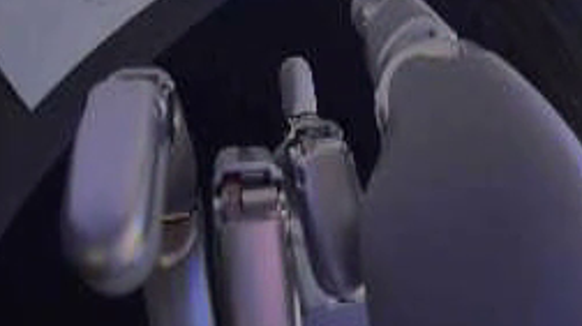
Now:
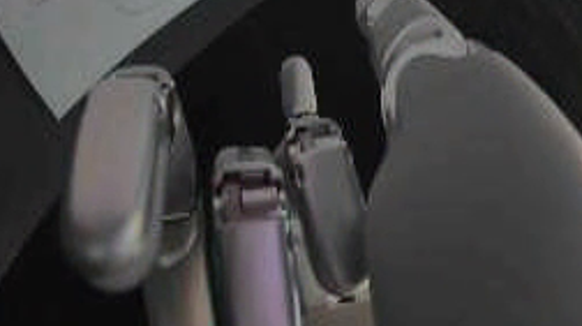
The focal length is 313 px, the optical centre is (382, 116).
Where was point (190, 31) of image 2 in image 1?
[163, 22]
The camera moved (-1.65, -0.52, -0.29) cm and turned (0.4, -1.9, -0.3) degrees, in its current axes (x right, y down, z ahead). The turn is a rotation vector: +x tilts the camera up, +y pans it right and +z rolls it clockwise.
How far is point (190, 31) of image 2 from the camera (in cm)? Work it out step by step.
In image 1: (163, 22)
Lens distortion: too large to triangulate
Estimated depth ≈ 23.8 cm
